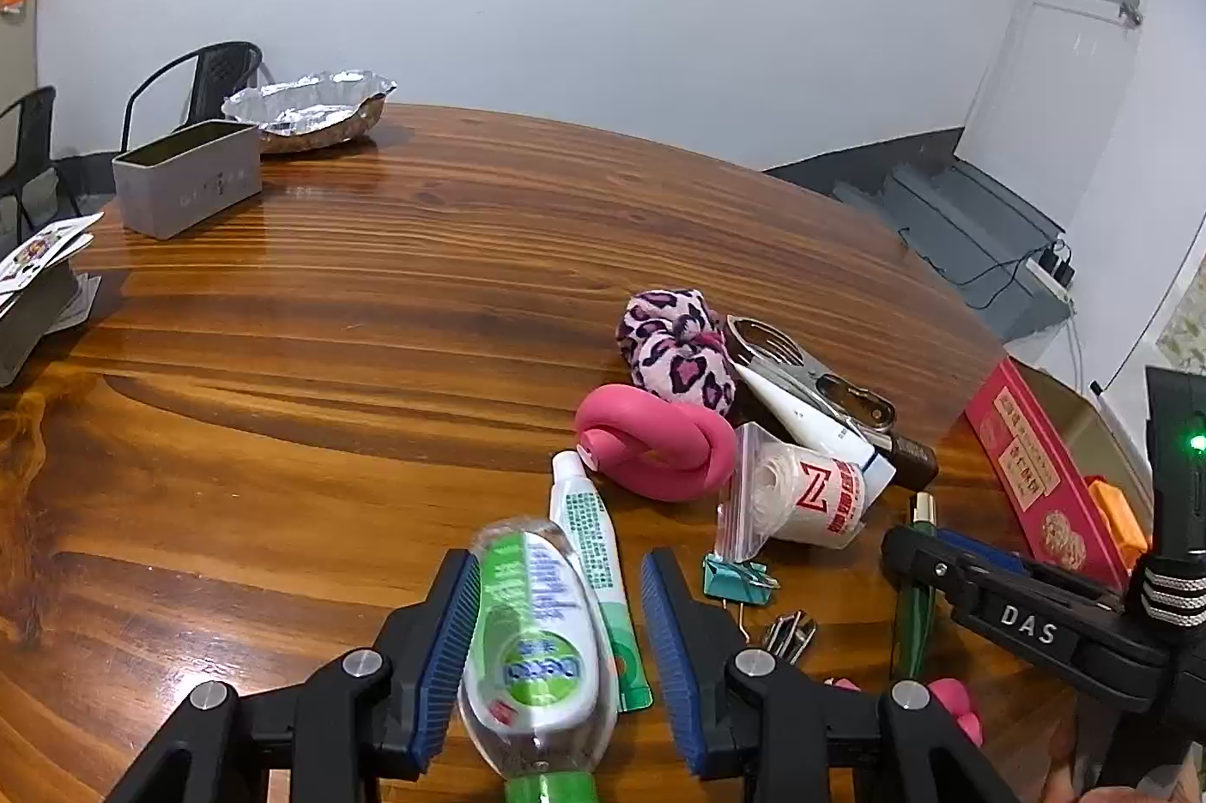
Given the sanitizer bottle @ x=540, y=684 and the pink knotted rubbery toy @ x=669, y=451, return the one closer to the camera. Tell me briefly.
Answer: The sanitizer bottle.
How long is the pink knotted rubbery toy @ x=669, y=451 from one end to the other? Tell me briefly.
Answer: I make the pink knotted rubbery toy @ x=669, y=451 about 6.1 cm.
